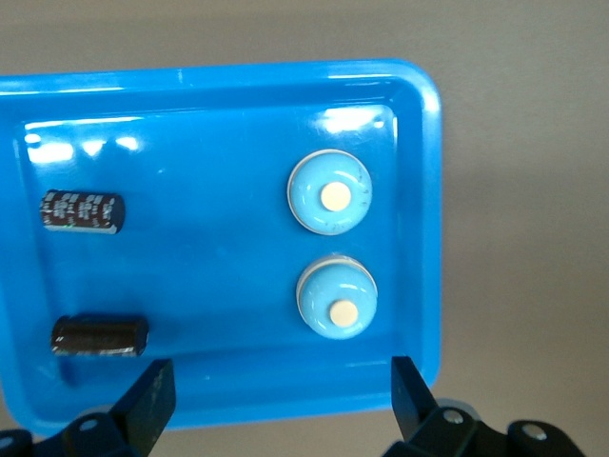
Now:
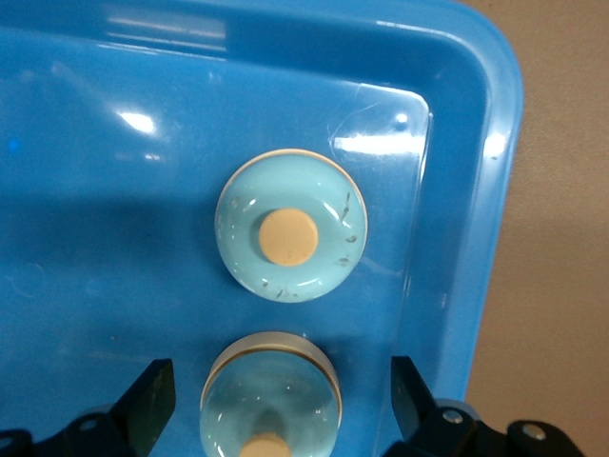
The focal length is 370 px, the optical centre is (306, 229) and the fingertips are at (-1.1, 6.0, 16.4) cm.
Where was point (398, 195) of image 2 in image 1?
[385, 163]
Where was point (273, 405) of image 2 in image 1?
[340, 290]
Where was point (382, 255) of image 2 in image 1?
[382, 198]
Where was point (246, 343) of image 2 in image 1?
[316, 264]
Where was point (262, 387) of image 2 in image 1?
[332, 282]
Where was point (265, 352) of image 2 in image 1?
[328, 266]
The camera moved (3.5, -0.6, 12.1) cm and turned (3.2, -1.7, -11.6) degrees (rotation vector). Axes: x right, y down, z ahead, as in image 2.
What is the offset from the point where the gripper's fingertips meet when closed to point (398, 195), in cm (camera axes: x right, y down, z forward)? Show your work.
Same point in image 1: (385, 163)
Lens distortion: small
Corrected for the turn = (385, 163) rotated by (-3.2, 1.7, 11.6) degrees = (405, 202)
Parallax in x = 405 - 398 = 7 px, too small to triangulate
Depth ≈ 16.6 cm
Right of the camera = (x - centre x) * depth / focal length = (398 - 306) * 16.6 / 370 = 4.1 cm
Down from the camera = (y - centre y) * depth / focal length = (195 - 229) * 16.6 / 370 = -1.5 cm
From the fingertips = (right, down, depth) - fingertips = (4.1, -1.5, 16.6) - (-1.1, 6.0, 16.4) = (5.2, -7.5, 0.2) cm
Between the fingers? no
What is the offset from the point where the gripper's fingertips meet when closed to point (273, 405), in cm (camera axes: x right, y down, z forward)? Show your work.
Same point in image 1: (340, 290)
Lens distortion: small
Corrected for the turn = (340, 290) rotated by (-3.2, 1.7, 11.6) degrees = (336, 318)
Parallax in y = 318 - 405 = -87 px
Pixels from centre = 318 - 229 = 89 px
Depth = (focal length * move down - pixels from centre * move ahead) / parallax = (370 * (-0.6) - 89 * 12.1) / (-87) = (-222 - 1076.9) / (-87) = -1298.9 / (-87) = 14.9 cm
Right of the camera = (x - centre x) * depth / focal length = (273 - 306) * 14.9 / 370 = -1.3 cm
Down from the camera = (y - centre y) * depth / focal length = (405 - 229) * 14.9 / 370 = 7.1 cm
From the fingertips = (right, down, depth) - fingertips = (-1.3, 7.1, 14.9) - (-1.1, 6.0, 16.4) = (-0.2, 1.1, -1.5) cm
Between the fingers? yes
